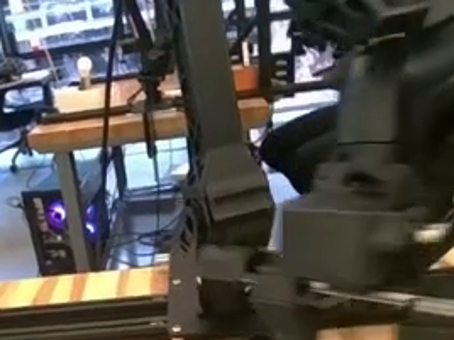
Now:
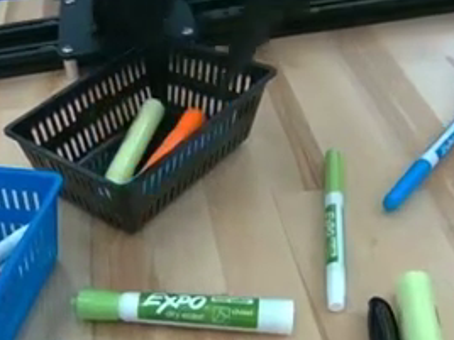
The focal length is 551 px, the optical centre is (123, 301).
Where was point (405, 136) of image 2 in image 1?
out of view
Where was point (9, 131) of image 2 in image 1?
out of view
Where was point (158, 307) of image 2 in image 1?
out of view
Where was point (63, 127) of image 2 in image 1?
out of view
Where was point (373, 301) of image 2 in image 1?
out of view
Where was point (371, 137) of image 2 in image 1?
out of view
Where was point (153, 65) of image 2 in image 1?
out of view
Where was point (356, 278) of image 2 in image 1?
out of view
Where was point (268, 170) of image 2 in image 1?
out of view
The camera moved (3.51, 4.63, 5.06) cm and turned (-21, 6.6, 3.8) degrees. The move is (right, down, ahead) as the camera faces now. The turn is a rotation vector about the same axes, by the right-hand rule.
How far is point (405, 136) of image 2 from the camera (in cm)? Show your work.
Match in image 1: out of view, so can't triangulate
Depth by eye ≈ 38.6 cm
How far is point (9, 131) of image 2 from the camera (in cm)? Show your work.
Match in image 1: out of view, so can't triangulate
Depth by eye ≈ 36.0 cm
